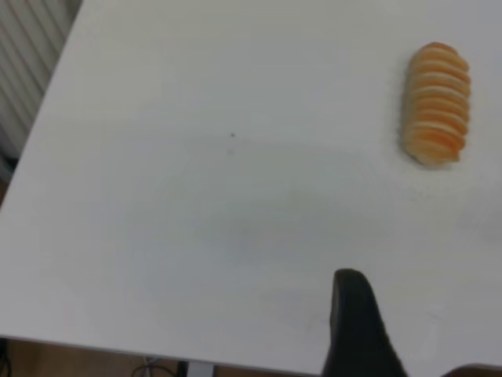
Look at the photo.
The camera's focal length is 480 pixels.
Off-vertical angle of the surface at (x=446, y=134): 74°
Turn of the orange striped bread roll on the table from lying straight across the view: 75°
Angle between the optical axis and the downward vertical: 28°
